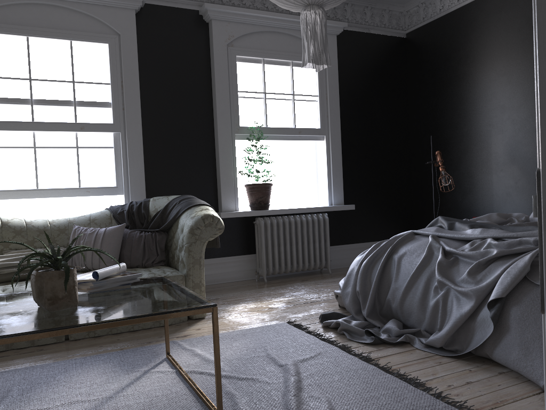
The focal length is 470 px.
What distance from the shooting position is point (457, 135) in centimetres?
660

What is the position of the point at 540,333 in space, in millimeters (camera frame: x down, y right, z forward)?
(632, 1418, 2503)

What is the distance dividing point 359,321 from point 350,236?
3.44 meters

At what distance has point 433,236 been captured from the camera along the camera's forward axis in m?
3.64

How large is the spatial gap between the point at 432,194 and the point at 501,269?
14.4ft

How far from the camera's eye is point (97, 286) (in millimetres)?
2609

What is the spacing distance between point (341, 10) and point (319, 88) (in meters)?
1.26

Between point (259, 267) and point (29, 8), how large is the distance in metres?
3.92

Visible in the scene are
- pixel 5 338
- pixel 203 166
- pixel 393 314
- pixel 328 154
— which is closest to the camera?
pixel 5 338

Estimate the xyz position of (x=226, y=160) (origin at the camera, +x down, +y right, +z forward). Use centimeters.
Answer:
(-68, -59, 598)

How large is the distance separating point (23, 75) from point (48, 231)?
1.76 m

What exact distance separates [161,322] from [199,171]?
7.91 feet

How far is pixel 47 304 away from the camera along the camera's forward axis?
223cm

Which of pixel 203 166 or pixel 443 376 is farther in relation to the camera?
pixel 203 166

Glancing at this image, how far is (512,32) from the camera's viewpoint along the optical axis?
18.9 feet

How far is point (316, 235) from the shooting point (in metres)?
6.28

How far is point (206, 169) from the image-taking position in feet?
19.7

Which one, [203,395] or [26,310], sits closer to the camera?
[26,310]

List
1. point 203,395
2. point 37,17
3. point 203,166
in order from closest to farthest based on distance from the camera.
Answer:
point 203,395 < point 37,17 < point 203,166

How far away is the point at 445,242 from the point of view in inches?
143

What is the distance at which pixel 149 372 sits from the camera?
9.63 ft

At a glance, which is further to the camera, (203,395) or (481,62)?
(481,62)

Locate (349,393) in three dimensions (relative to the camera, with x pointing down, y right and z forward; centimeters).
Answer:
(94, 40, 249)
